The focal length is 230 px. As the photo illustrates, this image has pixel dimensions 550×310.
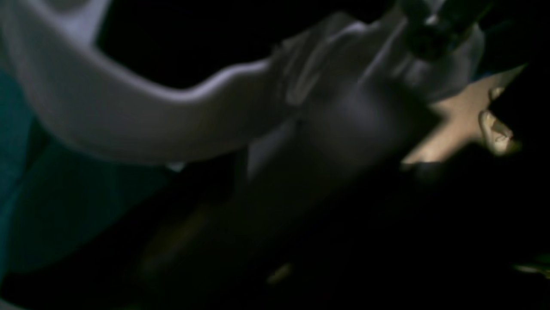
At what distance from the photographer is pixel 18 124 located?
13.9cm

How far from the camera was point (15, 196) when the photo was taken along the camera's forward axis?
0.14 meters

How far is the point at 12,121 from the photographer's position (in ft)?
0.46

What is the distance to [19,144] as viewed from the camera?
13.9cm

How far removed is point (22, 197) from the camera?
138 mm

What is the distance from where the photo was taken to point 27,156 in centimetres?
14.0
